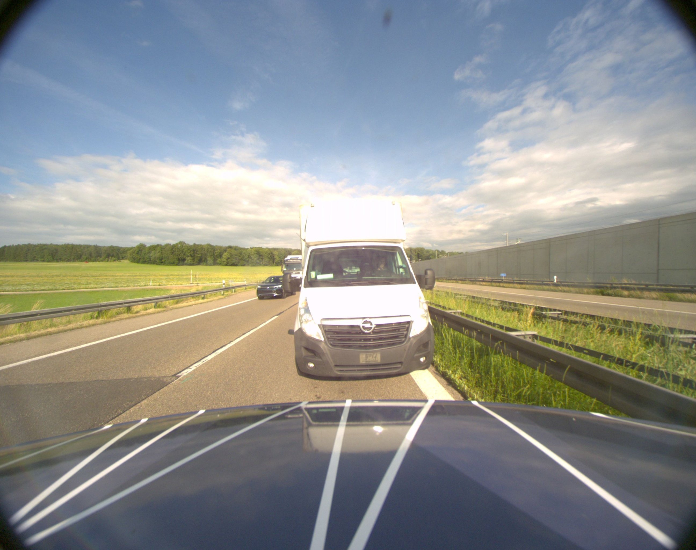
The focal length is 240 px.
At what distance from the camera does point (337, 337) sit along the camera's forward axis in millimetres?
2961

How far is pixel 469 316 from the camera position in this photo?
654 cm

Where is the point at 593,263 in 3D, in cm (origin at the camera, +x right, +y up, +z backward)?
(2428, 137, -2428)

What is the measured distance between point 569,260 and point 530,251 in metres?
5.82

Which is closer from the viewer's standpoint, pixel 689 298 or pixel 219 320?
pixel 219 320

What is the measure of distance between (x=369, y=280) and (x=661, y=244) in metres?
27.9

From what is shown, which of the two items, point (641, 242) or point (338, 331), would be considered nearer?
point (338, 331)

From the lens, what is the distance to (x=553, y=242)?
28924mm

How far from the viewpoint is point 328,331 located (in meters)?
3.06

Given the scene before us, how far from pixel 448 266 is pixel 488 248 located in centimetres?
1655

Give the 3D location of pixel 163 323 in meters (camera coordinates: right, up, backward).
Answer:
(-7.27, -1.79, -9.53)

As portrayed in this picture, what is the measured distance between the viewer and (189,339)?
6780mm

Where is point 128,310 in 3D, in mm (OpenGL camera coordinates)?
(-9886, -1469, -10954)

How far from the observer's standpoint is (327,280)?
4960 millimetres

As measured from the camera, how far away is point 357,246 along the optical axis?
4241mm

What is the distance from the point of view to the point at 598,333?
4104 millimetres

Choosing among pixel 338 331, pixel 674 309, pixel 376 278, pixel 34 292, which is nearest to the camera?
pixel 338 331

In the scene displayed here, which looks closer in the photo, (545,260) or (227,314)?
(227,314)

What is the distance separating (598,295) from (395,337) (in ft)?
75.3

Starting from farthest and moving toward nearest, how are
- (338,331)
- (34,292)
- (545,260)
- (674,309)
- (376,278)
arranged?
(34,292)
(545,260)
(674,309)
(376,278)
(338,331)

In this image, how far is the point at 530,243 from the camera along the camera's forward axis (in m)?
32.4

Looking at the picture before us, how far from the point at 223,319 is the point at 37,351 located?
15.6ft

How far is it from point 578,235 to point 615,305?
1822cm
